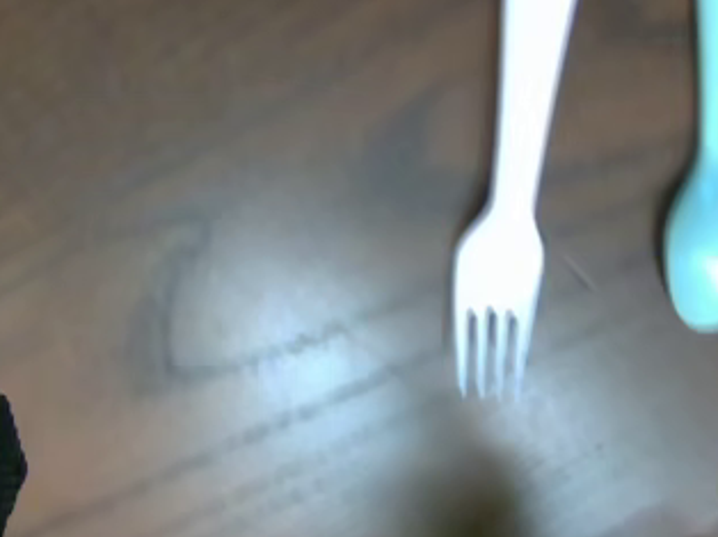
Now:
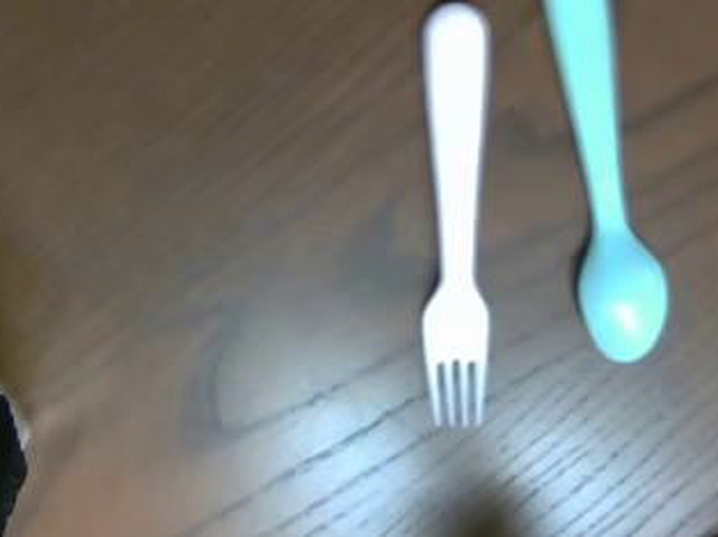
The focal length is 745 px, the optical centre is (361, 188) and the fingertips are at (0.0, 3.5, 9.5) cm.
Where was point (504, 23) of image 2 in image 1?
out of view
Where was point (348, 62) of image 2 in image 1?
out of view
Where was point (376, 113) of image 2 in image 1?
out of view
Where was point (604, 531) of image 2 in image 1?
[642, 527]
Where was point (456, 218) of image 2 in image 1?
[520, 123]
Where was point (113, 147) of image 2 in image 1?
out of view
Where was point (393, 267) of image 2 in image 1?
[426, 182]
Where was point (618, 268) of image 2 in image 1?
out of view
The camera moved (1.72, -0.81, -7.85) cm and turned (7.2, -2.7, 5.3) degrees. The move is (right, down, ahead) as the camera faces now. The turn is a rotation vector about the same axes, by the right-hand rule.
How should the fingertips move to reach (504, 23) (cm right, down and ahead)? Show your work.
In image 1: out of view, so can't triangulate
Depth ≈ 27.6 cm
Right of the camera = (x - centre x) · depth / focal length = (504 - 361) · 27.6 / 745 = 5.3 cm
Down from the camera = (y - centre y) · depth / focal length = (23 - 188) · 27.6 / 745 = -6.1 cm
Offset = (right, down, depth) - fingertips = (5.3, -6.1, 27.6) - (0.0, 3.5, 9.5) = (5.3, -9.6, 18.1) cm
If I closed now, would that point be between the fingertips? no
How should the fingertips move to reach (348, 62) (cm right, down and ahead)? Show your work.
In image 1: out of view, so can't triangulate
Depth ≈ 27.8 cm
Right of the camera = (x - centre x) · depth / focal length = (348 - 361) · 27.8 / 745 = -0.5 cm
Down from the camera = (y - centre y) · depth / focal length = (62 - 188) · 27.8 / 745 = -4.7 cm
Offset = (right, down, depth) - fingertips = (-0.5, -4.7, 27.8) - (0.0, 3.5, 9.5) = (-0.5, -8.2, 18.3) cm
If I closed now, would that point be between the fingertips? no
